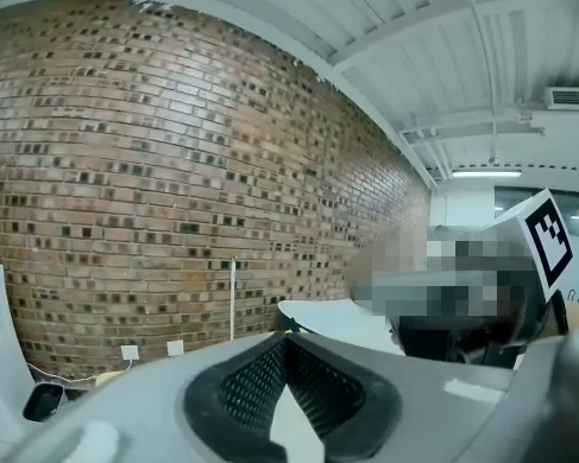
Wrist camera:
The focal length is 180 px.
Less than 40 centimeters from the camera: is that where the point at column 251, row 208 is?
no
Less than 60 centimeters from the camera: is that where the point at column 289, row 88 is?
no
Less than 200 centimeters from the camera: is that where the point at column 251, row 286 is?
yes
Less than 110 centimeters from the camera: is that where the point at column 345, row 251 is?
no
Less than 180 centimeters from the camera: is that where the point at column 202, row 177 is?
yes
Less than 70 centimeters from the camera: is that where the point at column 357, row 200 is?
no
